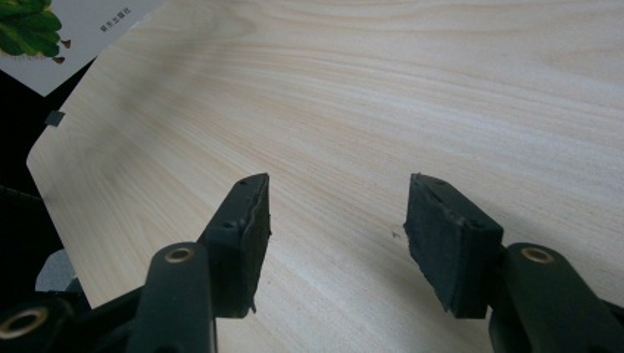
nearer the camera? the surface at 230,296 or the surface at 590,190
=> The surface at 230,296
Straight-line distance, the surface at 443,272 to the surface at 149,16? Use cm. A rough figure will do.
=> 45 cm
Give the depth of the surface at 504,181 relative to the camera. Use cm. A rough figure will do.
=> 12 cm
